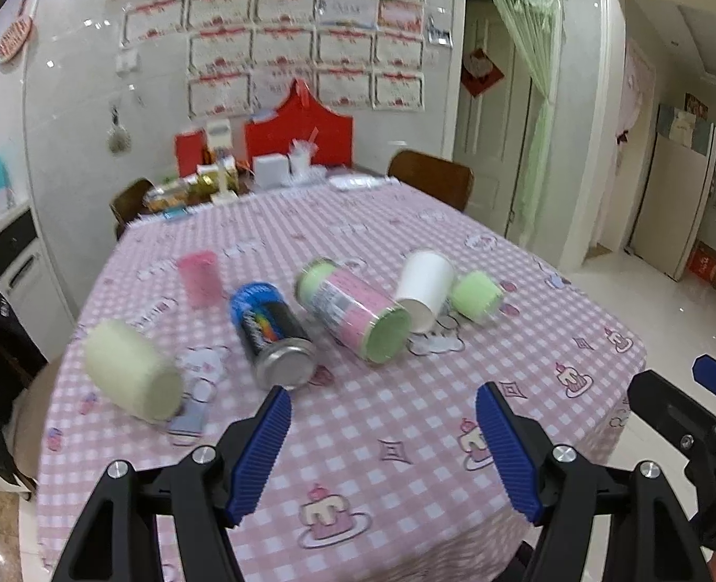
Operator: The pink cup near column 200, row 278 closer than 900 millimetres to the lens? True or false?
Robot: true
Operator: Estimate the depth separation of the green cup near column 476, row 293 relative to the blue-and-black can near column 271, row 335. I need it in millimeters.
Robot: 95 millimetres
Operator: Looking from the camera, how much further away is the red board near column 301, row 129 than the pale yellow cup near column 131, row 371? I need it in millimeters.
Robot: 857 millimetres
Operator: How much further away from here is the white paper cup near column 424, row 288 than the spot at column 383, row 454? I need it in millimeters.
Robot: 116 millimetres
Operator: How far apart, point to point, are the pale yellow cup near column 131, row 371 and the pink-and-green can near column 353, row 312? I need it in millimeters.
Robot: 218 millimetres
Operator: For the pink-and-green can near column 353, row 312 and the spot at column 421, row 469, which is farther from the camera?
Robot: the pink-and-green can near column 353, row 312
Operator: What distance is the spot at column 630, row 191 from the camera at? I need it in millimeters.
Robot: 2201 millimetres
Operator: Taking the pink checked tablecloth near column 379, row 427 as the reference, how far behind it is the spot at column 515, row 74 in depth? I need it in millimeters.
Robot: 1468 millimetres
